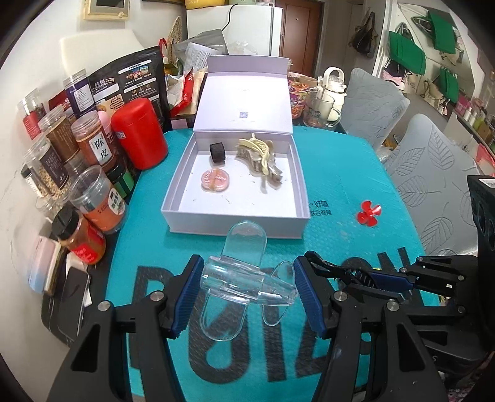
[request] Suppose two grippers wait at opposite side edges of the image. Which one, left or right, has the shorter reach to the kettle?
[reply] right
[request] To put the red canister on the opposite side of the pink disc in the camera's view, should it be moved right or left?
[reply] right
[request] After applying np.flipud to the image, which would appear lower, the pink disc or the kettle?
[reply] the kettle
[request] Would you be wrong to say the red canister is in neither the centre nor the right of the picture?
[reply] no
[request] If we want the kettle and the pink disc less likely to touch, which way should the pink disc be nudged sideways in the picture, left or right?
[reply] left
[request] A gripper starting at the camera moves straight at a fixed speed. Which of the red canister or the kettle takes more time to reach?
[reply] the kettle
